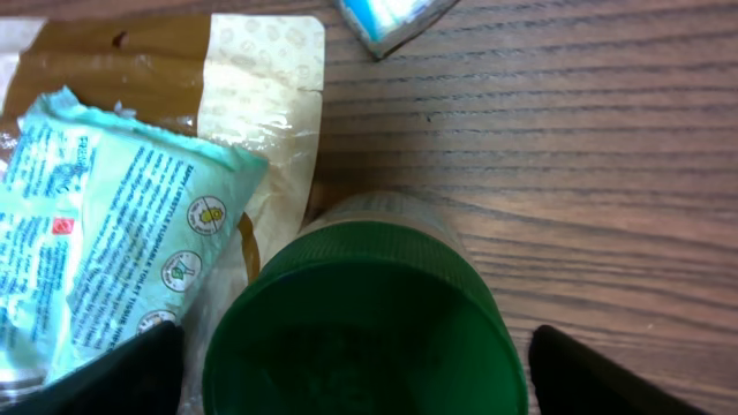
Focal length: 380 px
Right now, the green-lidded jar at (362, 332) is twenty-six millimetres from the gripper tips.
In the camera picture, the jaws need to travel toward the teal packet at (155, 186) by going up.
In the pointing direction, the distance still to close between the jaws and the teal packet at (155, 186) is thirty-seven millimetres.
